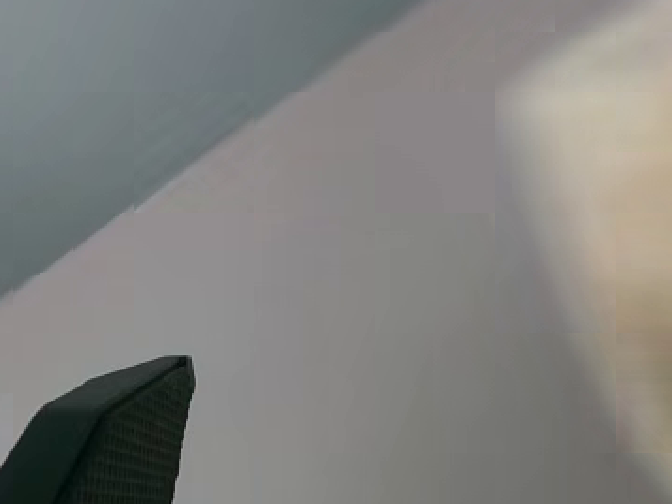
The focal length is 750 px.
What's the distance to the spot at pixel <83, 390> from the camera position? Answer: About 8.6 centimetres
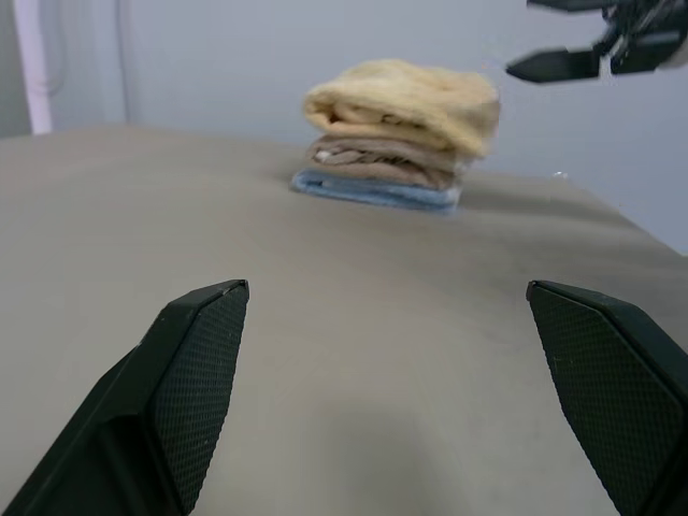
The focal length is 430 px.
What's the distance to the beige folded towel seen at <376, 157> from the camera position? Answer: About 39.3 centimetres
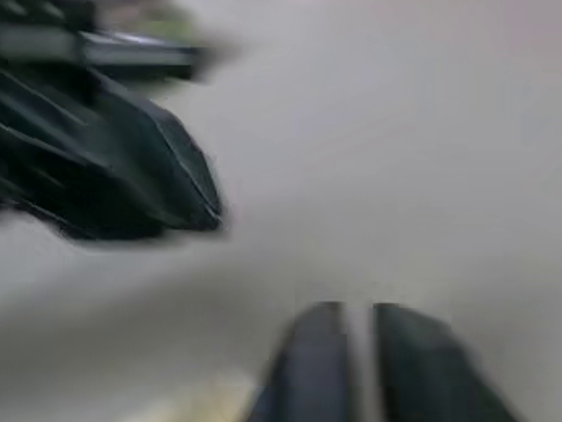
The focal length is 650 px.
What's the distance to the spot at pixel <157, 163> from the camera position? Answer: About 13.8 centimetres
